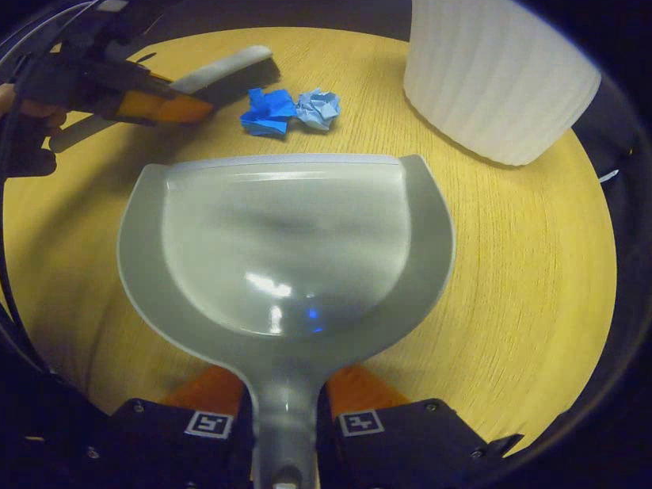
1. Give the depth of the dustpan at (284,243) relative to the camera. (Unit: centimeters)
Its depth is about 16.6 centimeters.
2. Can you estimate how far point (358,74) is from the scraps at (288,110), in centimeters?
About 15.0 centimeters, straight-line.
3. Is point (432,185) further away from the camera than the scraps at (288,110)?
no
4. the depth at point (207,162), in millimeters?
Looks like 173 millimeters.
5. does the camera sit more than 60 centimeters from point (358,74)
no
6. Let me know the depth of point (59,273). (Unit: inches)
6.6 inches from the camera.
